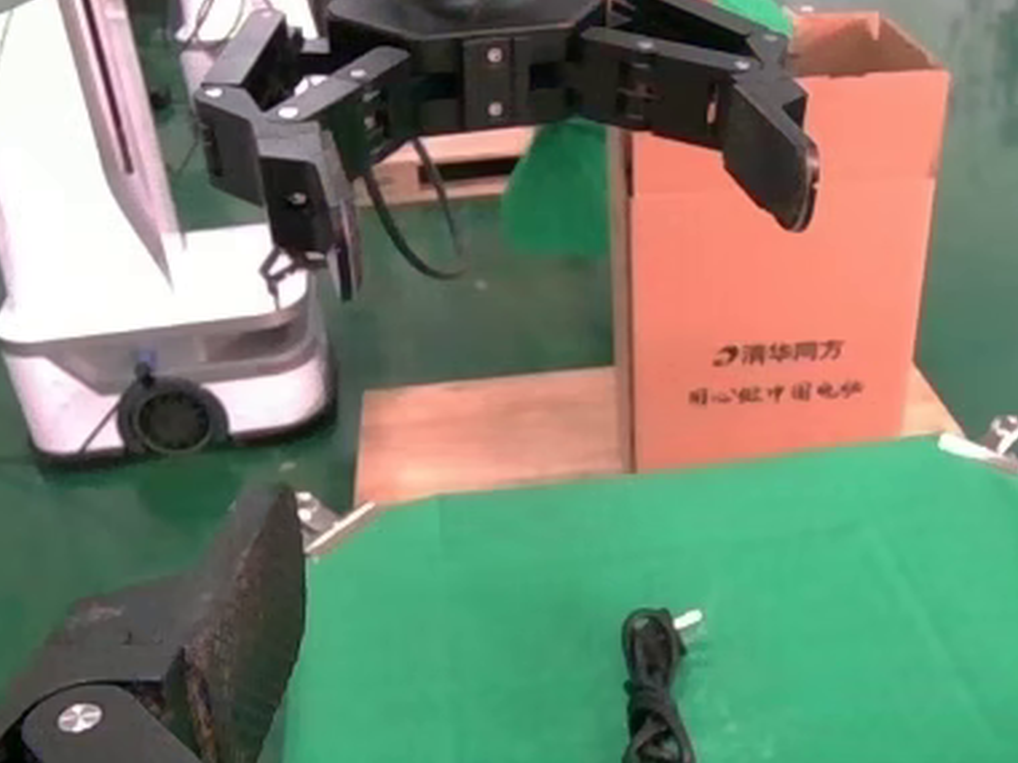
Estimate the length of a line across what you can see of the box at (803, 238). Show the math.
Actual size ~ 42.4 cm
Endpoints: (615, 246), (928, 234)
Apparent size = sqrt((928 - 615)**2 + (246 - 234)**2) = 313 px
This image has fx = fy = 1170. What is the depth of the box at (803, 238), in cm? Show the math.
Distance from the camera = focal length * actual size / apparent size = 1170 * 42.4 / 313 = 158.5 cm
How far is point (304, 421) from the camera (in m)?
2.299
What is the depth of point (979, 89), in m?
3.638
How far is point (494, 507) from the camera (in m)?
0.955
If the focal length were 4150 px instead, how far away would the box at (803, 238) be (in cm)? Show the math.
Distance from the camera = focal length * actual size / apparent size = 4150 * 42.4 / 313 = 562.2 cm
